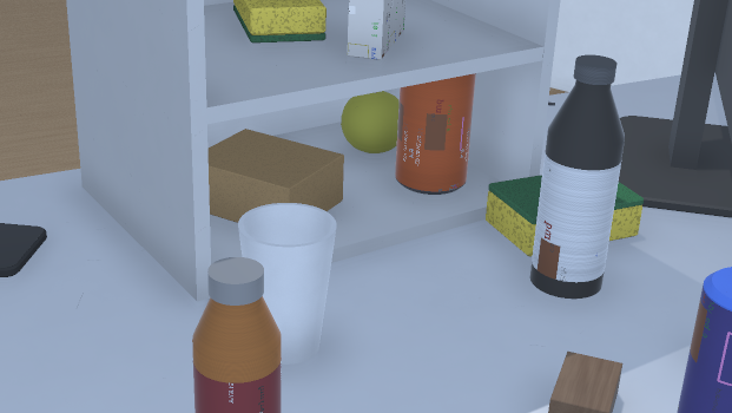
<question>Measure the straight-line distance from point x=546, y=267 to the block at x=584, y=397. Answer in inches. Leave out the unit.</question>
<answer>6.8</answer>
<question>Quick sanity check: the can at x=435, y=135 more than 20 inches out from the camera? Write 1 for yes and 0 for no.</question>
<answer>1</answer>
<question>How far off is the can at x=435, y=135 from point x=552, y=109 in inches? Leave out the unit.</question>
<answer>12.6</answer>
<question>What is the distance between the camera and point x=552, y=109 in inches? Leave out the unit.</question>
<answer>48.4</answer>
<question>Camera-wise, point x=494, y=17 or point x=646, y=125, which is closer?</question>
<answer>point x=494, y=17</answer>
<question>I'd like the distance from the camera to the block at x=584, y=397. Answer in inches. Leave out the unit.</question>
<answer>27.1</answer>
